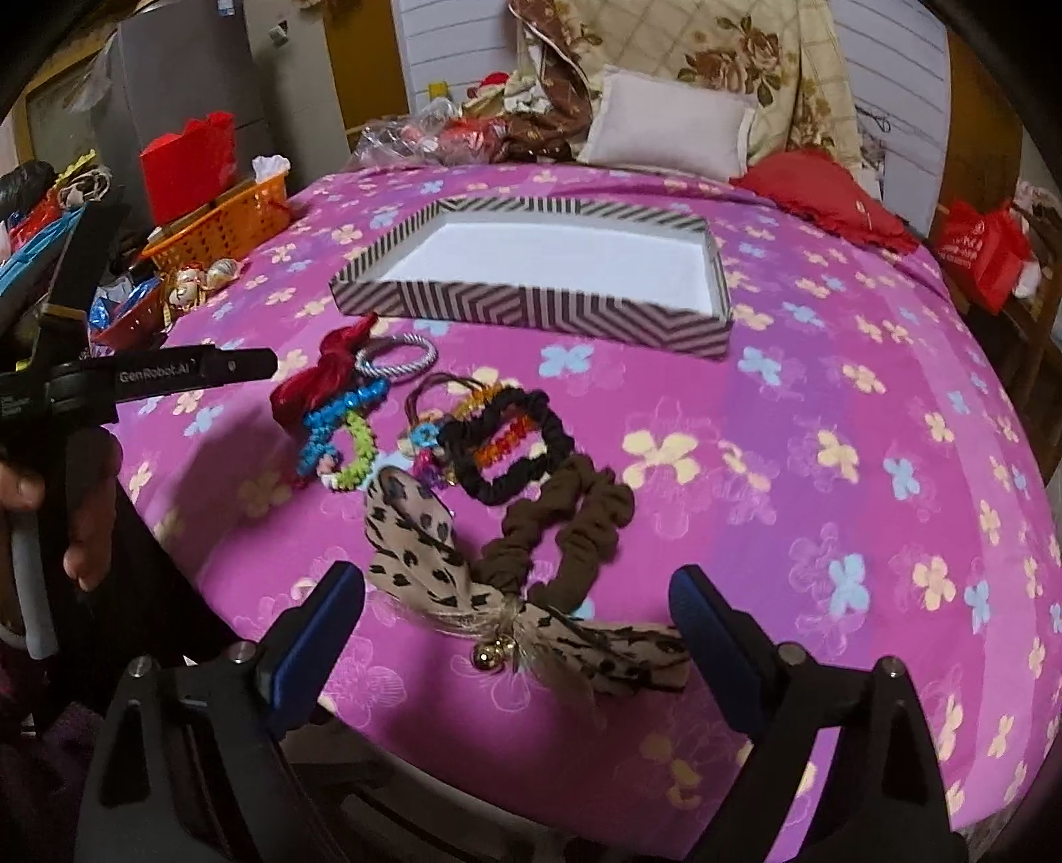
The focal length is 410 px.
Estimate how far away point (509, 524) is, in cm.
17.7
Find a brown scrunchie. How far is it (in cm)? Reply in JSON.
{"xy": [588, 540], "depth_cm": 16.4}
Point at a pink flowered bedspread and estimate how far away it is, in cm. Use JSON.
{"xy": [846, 471], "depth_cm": 18.8}
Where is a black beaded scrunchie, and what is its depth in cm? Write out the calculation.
Location: (458, 439)
Opposite edges: (454, 475), (555, 415)
Size in pixels = √((555 − 454)² + (475 − 415)²) = 117 px
Physical size ≈ 6.3 cm
Depth = focal length × physical size ÷ size in pixels = 410 × 6.3 ÷ 117 = 22.1 cm
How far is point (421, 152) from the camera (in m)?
0.87
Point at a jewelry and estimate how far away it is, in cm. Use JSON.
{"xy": [407, 370], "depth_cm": 26.1}
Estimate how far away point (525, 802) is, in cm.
11.4
